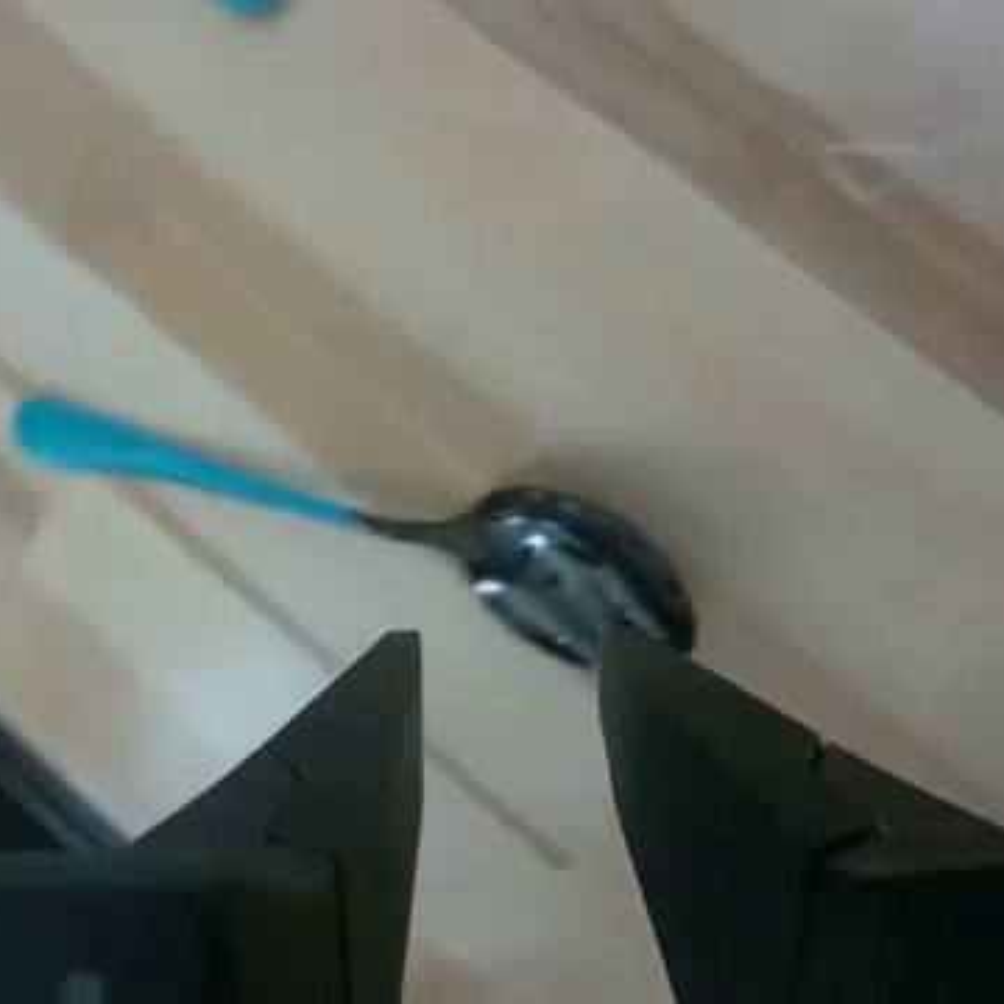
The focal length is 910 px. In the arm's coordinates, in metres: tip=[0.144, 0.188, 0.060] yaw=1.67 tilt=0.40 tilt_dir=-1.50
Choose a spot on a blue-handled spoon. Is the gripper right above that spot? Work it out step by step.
Blue-handled spoon: at (570, 573)
Going straight down, the gripper lands at: (639, 467)
Offset right in the image ≈ -0.011 m
Offset up in the image ≈ -0.022 m
Image right, in the arm's axes = (cos(yaw), sin(yaw)) = (cos(1.67), sin(1.67)) = (-0.099, 0.995)
Image up, in the arm's axes = (-sin(yaw), cos(yaw)) = (-0.995, -0.099)
Move = offset right · image right + offset up · image up = -0.011 · (-0.099, 0.995) + (-0.022) · (-0.995, -0.099) = (0.023, -0.009) m
Goal = tip + move = (0.144, 0.188) + (0.023, -0.009) = (0.167, 0.179) m
Length of the move = √(0.023² + (-0.009)²) = 0.025 m
Lined up (within 0.02 m)? 0.025 ≥ 0.02, so no
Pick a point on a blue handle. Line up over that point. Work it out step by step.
Blue handle: at (73, 436)
Going straight down, the gripper lands at: (639, 467)
Offset right in the image ≈ -0.145 m
Offset up in the image ≈ -0.009 m (as if seen from straight overhead; perspective puts the point's pixel above the landing spot)
Image right, in the arm's axes = (cos(yaw), sin(yaw)) = (cos(1.67), sin(1.67)) = (-0.099, 0.995)
Image up, in the arm's axes = (-sin(yaw), cos(yaw)) = (-0.995, -0.099)
Move = offset right · image right + offset up · image up = -0.145 · (-0.099, 0.995) + (-0.009) · (-0.995, -0.099) = (0.023, -0.143) m
Goal = tip + move = (0.144, 0.188) + (0.023, -0.143) = (0.167, 0.045) m
Length of the move = √(0.023² + (-0.143)²) = 0.145 m
Lined up before moving (within 0.02 m)? 0.145 ≥ 0.02, so no
